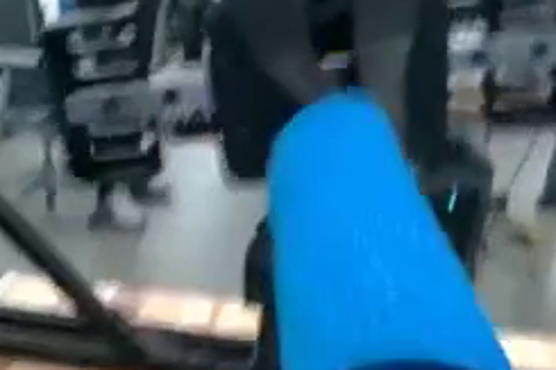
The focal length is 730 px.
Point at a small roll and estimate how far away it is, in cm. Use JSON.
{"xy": [386, 332], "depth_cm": 9.4}
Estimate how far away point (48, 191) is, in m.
3.481
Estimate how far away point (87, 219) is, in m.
3.314
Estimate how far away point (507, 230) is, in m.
3.400
